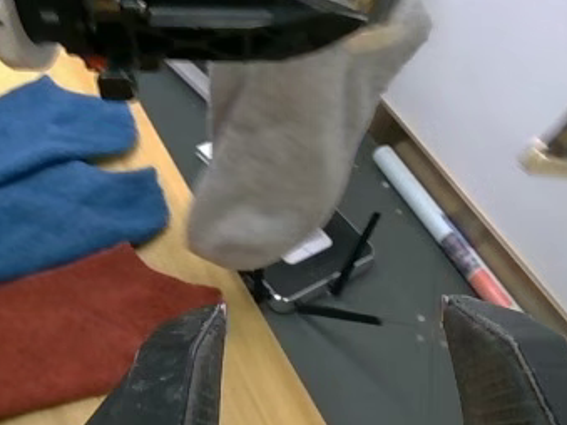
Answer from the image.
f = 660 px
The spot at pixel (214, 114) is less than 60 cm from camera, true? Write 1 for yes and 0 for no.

1

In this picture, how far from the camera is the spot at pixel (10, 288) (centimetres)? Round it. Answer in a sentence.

That's 36 cm.

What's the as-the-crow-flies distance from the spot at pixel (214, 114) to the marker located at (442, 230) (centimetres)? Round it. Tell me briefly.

Around 99 cm, point to point.

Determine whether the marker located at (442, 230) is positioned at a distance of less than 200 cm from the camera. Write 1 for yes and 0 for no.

1

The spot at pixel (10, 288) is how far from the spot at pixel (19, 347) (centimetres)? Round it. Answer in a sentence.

My estimate is 4 cm.

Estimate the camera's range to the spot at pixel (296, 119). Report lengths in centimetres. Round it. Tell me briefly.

Maybe 30 cm.

